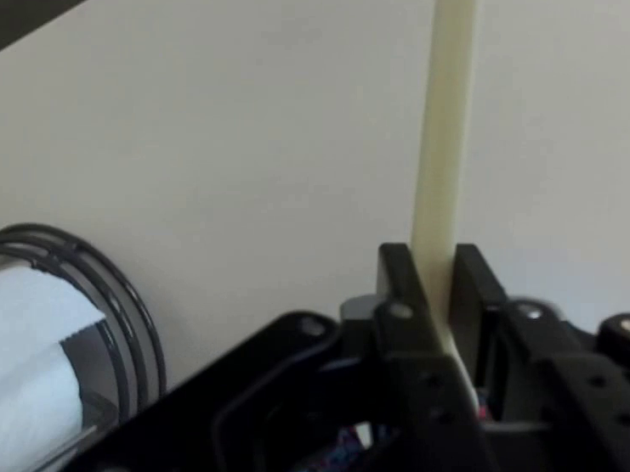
### Where along the depth axis is pixel x=472, y=8, counting from the camera (cm)? Answer in JSON.
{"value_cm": 14.4}

### From the camera, how far is the spoon at x=445, y=109 (cm)? Answer in JSON.
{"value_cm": 14.6}

### which is nearer, pixel x=29, y=155 or pixel x=366, y=124
Answer in JSON.
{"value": "pixel x=366, y=124"}

### i need the depth for pixel x=263, y=165
(in cm) Answer in JSON.
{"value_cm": 30.5}

### Depth of pixel x=553, y=311 from the viewer (cm)? Answer in JSON.
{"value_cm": 13.1}

### Quick check: how far is pixel x=29, y=155 from the spoon at x=445, y=109 (cm)? Answer in JSON.
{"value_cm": 29.1}

### How far from the camera would you say pixel x=228, y=23 is (cm)? Answer in JSON.
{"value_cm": 29.5}

### Compute the norm of the vector from pixel x=366, y=124 to pixel x=191, y=122. (in cm) Answer in JSON.
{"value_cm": 9.3}

